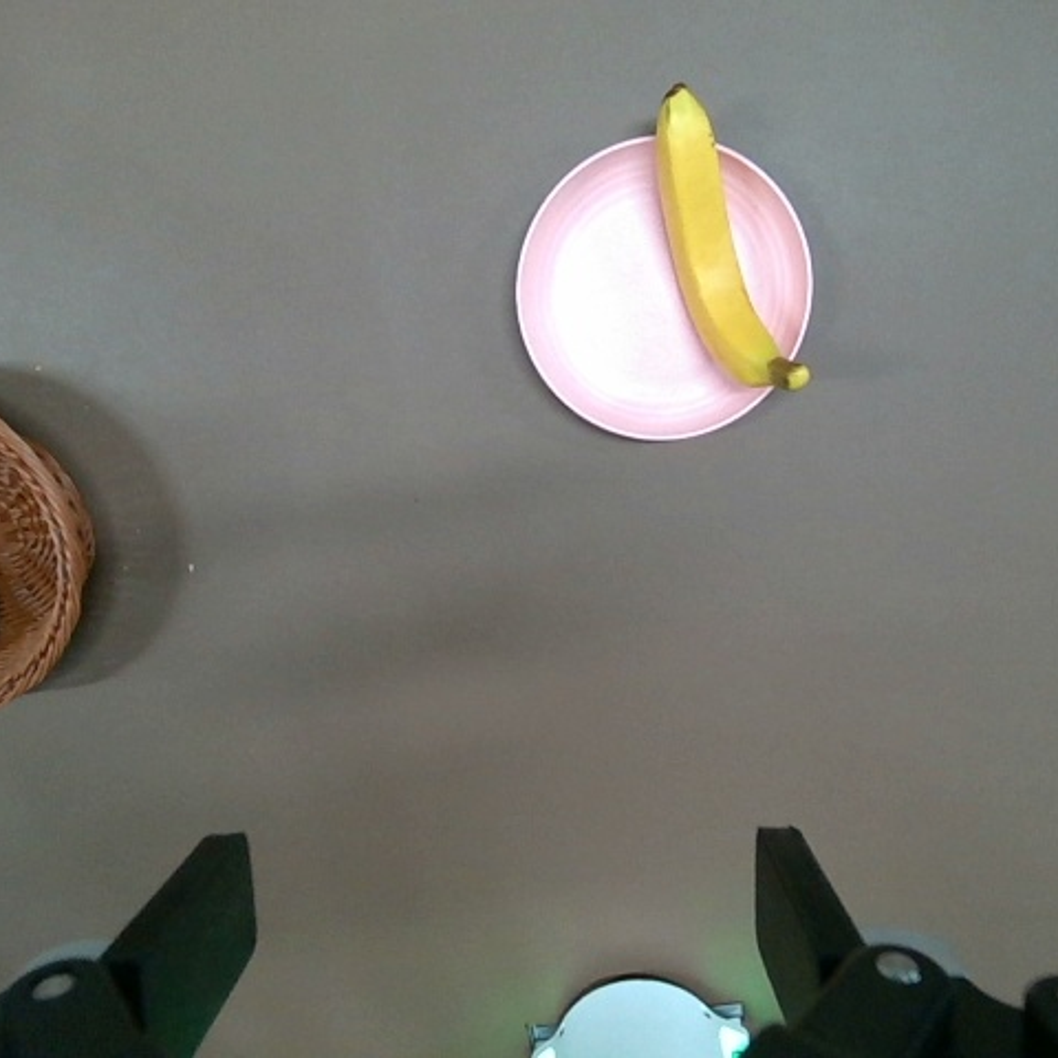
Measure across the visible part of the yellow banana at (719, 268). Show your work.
Actual span ≈ 17.8 cm
Endpoints: (659, 113), (765, 384)
Span in pixels = √((765 - 659)² + (384 - 113)²) = 291 px
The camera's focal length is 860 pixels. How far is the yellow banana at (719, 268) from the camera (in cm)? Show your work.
Distance = focal length × actual span / span in pixels = 860 × 17.8 / 291 = 52.6 cm
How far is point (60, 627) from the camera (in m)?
0.59
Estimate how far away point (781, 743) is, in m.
0.66
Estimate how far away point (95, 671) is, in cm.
66.8
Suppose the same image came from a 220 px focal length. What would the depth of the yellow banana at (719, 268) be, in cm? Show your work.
Distance = focal length × actual span / span in pixels = 220 × 17.8 / 291 = 13.5 cm
